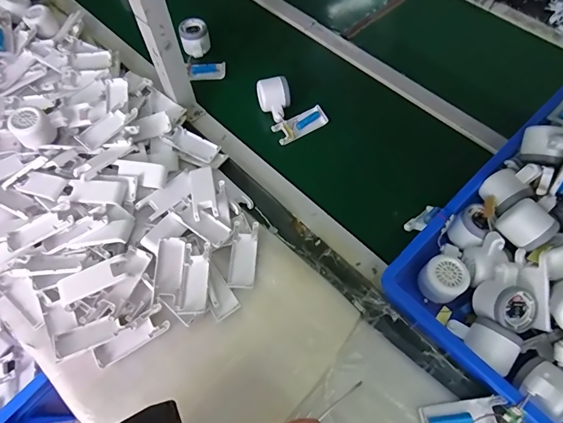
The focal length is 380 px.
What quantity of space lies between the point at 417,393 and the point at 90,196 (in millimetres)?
546

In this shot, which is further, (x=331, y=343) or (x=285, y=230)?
(x=285, y=230)

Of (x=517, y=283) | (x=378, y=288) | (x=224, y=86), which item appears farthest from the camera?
(x=224, y=86)

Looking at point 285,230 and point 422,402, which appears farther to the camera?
point 285,230

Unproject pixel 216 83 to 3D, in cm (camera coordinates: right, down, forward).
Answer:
(-13.4, -26.2, 78.5)

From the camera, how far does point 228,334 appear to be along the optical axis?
538 millimetres

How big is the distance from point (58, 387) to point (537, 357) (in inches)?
24.37

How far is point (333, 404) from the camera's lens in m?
0.494

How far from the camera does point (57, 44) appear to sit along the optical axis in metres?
0.787

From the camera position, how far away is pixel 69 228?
57.2cm

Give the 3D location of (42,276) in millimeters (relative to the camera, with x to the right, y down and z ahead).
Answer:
(-338, 91, 541)

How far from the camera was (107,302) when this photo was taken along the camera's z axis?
54.3 cm

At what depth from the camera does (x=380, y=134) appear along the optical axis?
0.834 m

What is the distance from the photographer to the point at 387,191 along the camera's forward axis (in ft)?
2.817

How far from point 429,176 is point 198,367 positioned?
59.9 cm

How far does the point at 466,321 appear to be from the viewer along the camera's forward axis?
533mm

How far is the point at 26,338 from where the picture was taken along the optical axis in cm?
53.7

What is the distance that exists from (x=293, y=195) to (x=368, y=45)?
429 mm

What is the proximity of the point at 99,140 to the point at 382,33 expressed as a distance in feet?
2.034

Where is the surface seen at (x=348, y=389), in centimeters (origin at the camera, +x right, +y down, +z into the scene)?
(8.8, 23.3, 50.1)

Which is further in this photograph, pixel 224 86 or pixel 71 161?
pixel 224 86

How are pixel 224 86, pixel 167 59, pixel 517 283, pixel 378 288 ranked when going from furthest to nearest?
pixel 224 86 → pixel 167 59 → pixel 378 288 → pixel 517 283

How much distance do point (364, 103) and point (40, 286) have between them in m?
0.676
